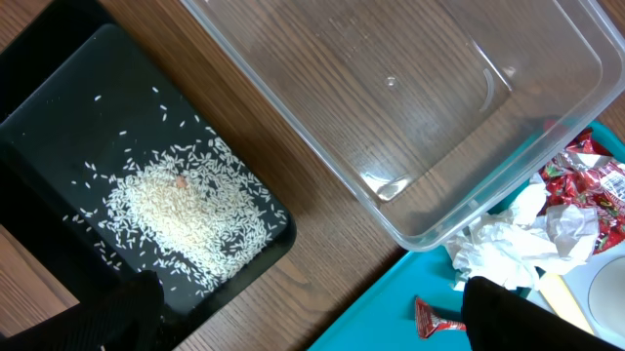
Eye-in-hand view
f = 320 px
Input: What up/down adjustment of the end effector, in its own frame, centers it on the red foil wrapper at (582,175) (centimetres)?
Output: down: 4.1
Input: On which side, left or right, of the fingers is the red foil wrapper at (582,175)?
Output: right
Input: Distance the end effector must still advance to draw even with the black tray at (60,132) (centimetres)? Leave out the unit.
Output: 20.8
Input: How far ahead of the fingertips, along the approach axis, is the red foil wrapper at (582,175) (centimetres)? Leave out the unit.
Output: 16.5
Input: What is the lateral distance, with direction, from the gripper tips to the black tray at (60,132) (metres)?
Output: left: 0.234
